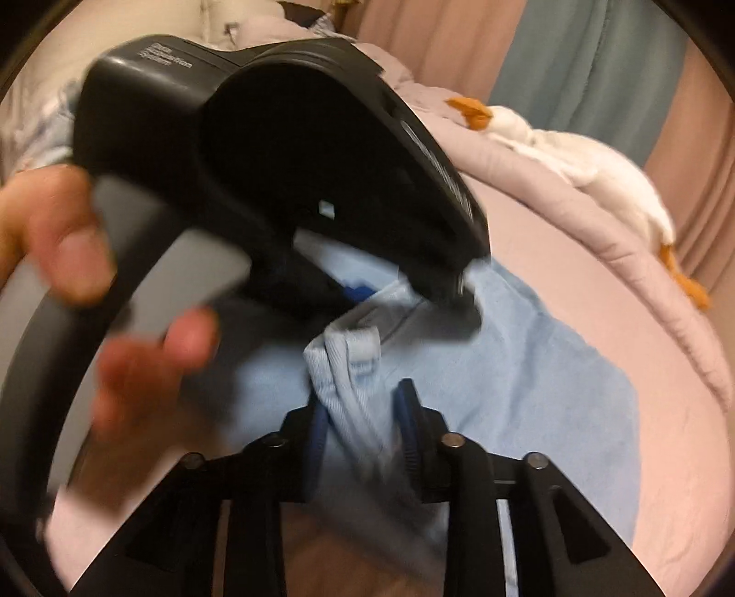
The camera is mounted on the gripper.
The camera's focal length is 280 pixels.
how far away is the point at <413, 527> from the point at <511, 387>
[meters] 0.09 m
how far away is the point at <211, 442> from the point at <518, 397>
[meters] 0.16 m
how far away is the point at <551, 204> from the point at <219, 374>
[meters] 0.50 m
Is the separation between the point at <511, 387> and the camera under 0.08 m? No
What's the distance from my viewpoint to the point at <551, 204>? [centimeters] 38 cm
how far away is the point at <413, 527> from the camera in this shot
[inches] 4 in
